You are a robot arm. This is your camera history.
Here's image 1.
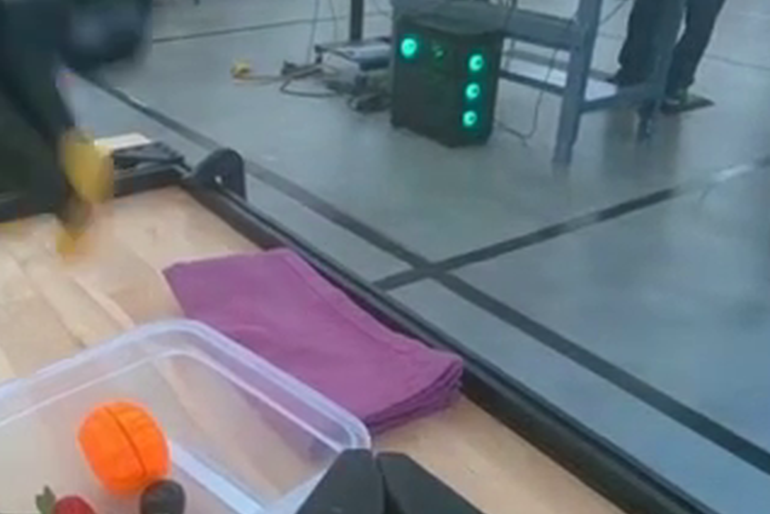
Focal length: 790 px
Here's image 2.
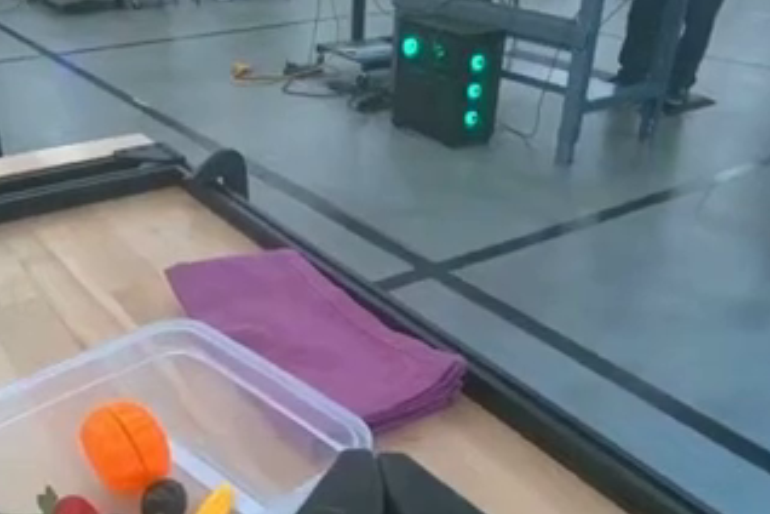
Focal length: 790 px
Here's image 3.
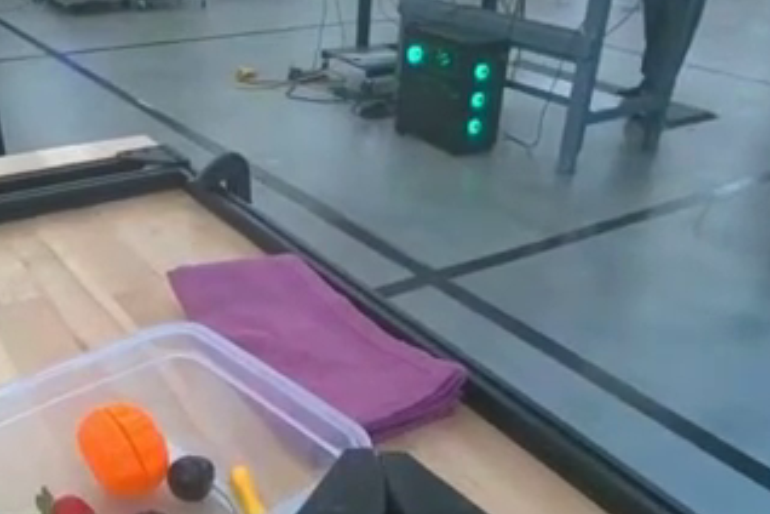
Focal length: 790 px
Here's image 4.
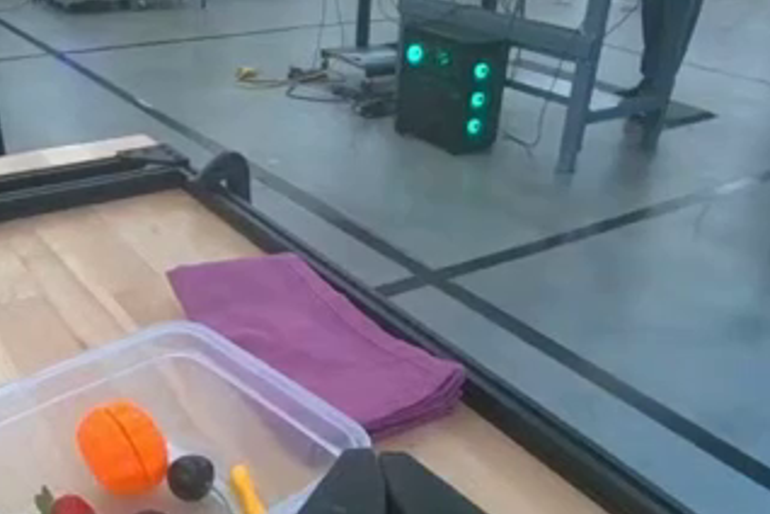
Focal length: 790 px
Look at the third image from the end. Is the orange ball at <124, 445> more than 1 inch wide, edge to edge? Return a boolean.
True
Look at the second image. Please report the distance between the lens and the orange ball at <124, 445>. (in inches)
16.2
